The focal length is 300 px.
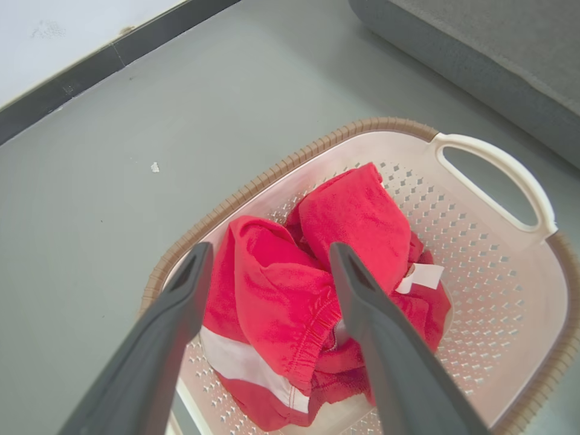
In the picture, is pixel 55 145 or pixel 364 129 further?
pixel 55 145

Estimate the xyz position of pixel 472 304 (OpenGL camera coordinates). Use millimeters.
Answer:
(169, -80, -279)

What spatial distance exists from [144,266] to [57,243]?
0.446 ft

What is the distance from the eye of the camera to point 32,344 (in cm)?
33.9

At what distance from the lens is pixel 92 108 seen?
19.30 inches

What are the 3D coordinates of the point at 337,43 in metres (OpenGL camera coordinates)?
(0.091, 0.333, -0.554)

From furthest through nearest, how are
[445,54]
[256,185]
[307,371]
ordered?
[445,54] → [256,185] → [307,371]

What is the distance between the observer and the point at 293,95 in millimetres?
498

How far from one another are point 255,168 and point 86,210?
9.99 inches

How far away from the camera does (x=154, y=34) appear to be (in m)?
0.515

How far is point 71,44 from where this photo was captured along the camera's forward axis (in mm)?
436

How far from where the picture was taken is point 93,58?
0.472 m

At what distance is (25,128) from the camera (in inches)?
18.52

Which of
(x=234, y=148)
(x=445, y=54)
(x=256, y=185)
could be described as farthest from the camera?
(x=234, y=148)

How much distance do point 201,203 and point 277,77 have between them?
0.891 feet

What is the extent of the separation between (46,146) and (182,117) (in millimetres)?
231

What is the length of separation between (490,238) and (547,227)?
0.051 metres

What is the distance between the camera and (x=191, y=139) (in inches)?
18.14

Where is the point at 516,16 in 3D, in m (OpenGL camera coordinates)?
(0.227, 0.202, -0.286)

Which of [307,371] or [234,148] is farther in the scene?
[234,148]

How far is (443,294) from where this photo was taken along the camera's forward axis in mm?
289

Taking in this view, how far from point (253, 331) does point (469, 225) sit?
206 mm

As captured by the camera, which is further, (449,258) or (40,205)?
(40,205)
